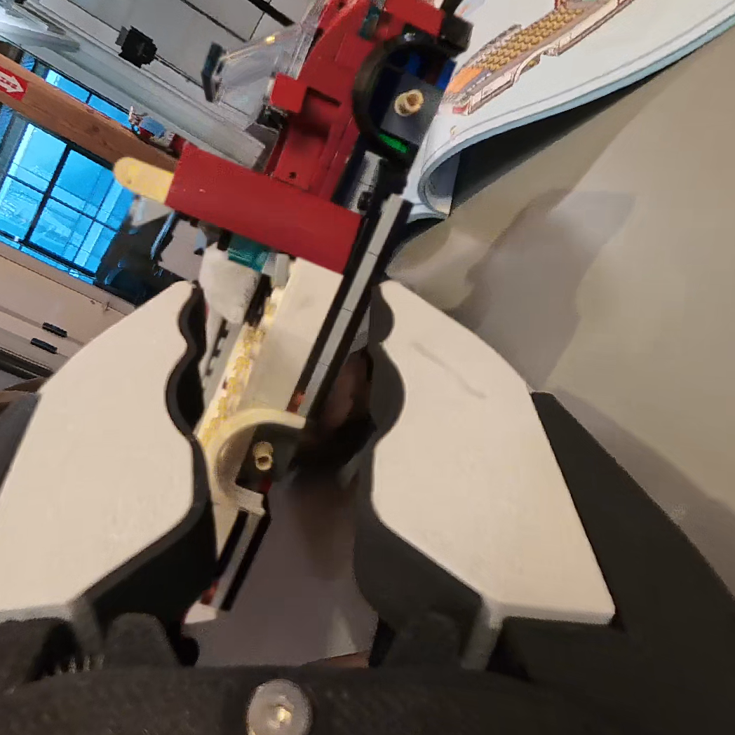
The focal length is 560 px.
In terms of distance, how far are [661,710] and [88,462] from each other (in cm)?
7.1

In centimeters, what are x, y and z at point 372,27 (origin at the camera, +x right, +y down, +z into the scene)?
(0.1, -8.4, 13.4)

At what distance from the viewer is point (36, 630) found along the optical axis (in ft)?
0.19

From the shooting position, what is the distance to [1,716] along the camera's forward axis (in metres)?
0.05

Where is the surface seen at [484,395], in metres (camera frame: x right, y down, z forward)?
(0.018, 0.004, 0.096)

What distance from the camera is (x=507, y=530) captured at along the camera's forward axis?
0.247ft

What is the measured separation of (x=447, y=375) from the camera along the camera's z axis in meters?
0.10

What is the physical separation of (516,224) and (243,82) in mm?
146

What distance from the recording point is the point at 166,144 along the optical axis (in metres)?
2.78

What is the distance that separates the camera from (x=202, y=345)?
4.88 inches

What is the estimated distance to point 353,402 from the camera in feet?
0.86

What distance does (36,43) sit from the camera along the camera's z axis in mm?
4405

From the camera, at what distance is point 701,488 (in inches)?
5.85

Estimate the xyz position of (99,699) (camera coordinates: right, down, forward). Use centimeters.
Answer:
(-2.5, 3.0, 5.1)
